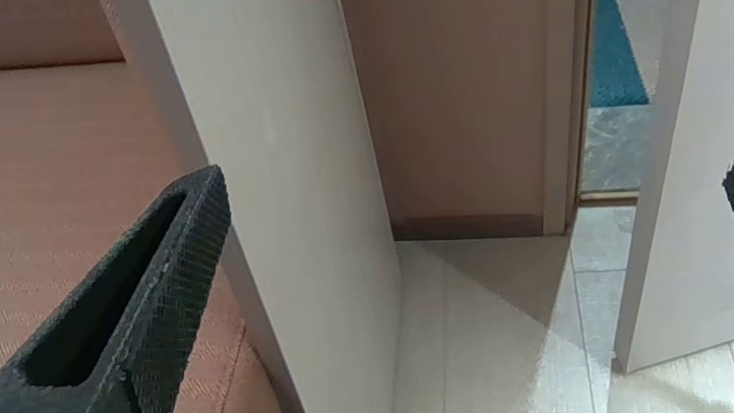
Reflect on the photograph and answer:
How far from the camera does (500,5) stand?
2.726 feet

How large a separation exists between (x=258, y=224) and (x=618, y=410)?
1.756 ft

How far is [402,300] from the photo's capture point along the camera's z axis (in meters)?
0.96

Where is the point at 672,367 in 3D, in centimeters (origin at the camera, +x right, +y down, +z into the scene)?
(38.5, 20.3, 80.4)

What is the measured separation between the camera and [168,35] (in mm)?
392

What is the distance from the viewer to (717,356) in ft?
2.63

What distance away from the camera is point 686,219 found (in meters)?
0.65

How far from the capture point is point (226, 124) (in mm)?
457

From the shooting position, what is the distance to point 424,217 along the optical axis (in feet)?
3.59

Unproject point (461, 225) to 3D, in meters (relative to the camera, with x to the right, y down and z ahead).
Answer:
(0.157, 0.030, 1.094)

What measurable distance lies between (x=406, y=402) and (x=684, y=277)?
0.38m

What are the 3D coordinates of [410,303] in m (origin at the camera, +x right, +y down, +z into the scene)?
(0.063, 0.139, 0.952)

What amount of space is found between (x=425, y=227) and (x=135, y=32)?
75.0cm

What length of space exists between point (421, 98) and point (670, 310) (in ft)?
1.40

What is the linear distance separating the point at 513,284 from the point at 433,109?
0.27 metres

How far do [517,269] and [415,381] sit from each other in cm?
22.2

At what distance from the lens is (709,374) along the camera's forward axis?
78.8 centimetres

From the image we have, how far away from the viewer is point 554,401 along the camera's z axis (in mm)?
811
